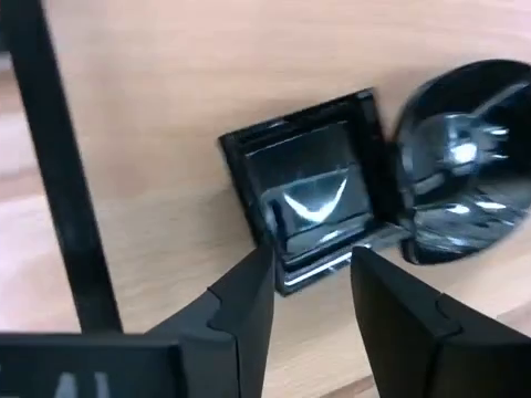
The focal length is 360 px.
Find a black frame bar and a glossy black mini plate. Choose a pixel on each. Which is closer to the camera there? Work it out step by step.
Black frame bar: at (93, 278), depth ≈ 11.3 cm
Glossy black mini plate: at (308, 159), depth ≈ 14.0 cm
Comparison: 11.3 < 14.0
Closer to the camera: black frame bar
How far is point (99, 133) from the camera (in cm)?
12.6
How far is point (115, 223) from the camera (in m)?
0.131
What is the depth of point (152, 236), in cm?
13.6
